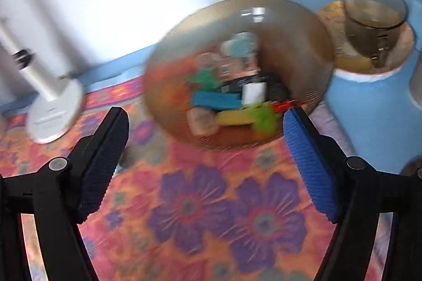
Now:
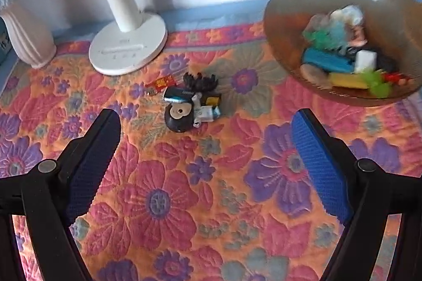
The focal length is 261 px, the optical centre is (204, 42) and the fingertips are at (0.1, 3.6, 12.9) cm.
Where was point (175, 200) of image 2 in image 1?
[98, 246]
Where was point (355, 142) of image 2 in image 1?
[246, 182]
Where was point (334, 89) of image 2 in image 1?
[222, 130]
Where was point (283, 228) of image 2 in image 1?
[183, 265]
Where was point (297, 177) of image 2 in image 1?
[191, 219]
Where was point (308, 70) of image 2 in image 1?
[195, 114]
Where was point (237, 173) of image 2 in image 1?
[141, 220]
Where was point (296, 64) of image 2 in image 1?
[185, 110]
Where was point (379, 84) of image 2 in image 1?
[264, 119]
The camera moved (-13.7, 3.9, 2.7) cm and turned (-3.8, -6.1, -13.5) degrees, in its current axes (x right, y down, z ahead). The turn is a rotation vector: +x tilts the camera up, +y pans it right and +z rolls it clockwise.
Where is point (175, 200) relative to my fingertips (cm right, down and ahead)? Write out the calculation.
In image 1: (98, 246)
Lens distortion: too large to triangulate
Estimated depth ≈ 25.2 cm
Right of the camera ≈ -3.2 cm
Down from the camera ≈ 17.7 cm
From the fingertips = (right, down, depth) − fingertips = (-3.2, 17.7, 25.2) − (0.1, 3.6, 12.9) = (-3.3, 14.1, 12.3) cm
Would the fingertips close on that exact spot? no
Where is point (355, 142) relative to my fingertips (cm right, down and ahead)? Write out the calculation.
In image 1: (246, 182)
Lens distortion: too large to triangulate
Estimated depth ≈ 25.6 cm
Right of the camera ≈ 18.1 cm
Down from the camera ≈ 11.9 cm
From the fingertips = (right, down, depth) − fingertips = (18.1, 11.9, 25.6) − (0.1, 3.6, 12.9) = (18.0, 8.3, 12.7) cm
Would the fingertips close on that exact spot? no
